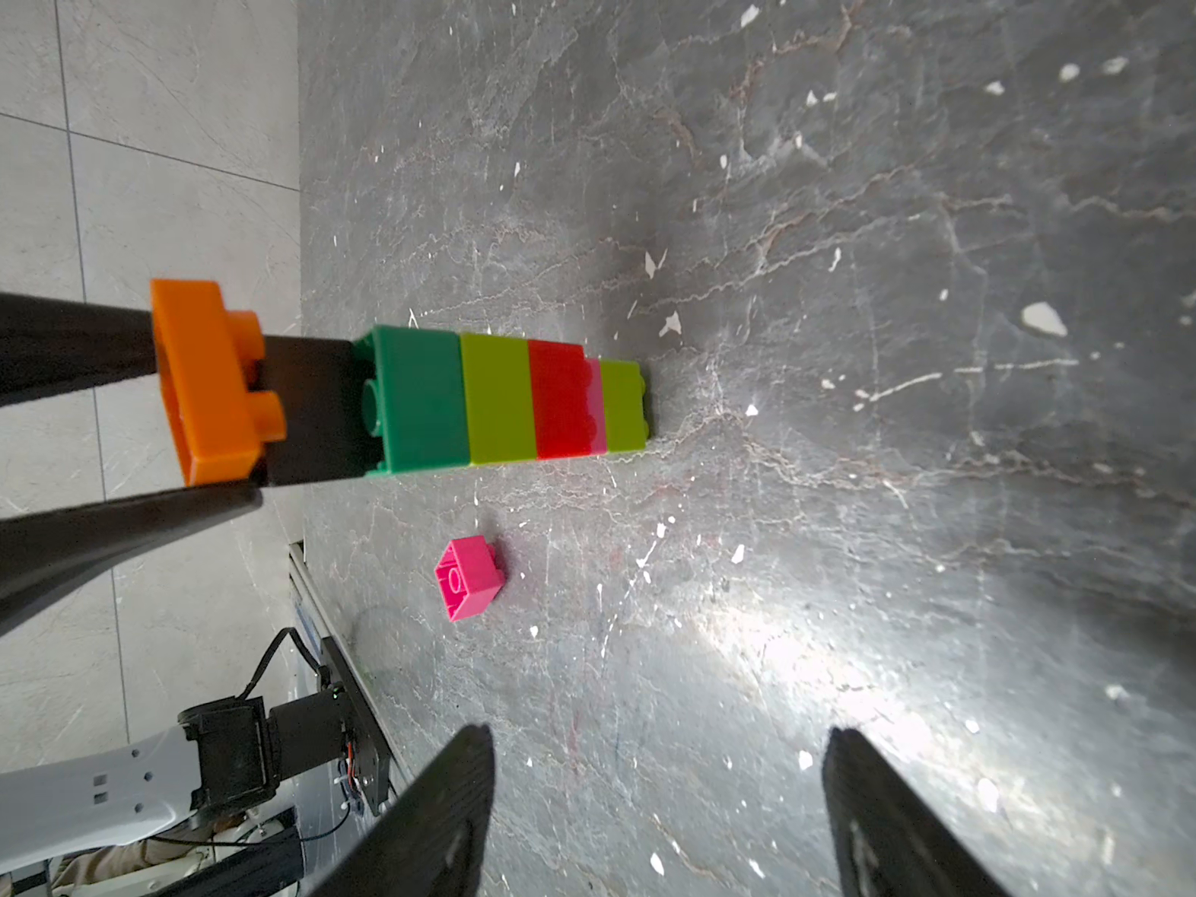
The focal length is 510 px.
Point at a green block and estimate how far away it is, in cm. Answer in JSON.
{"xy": [497, 356], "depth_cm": 14.1}
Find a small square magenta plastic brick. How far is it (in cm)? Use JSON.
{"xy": [466, 572], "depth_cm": 27.3}
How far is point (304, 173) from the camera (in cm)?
54.9
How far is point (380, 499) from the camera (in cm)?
43.1
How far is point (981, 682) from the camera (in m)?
0.124
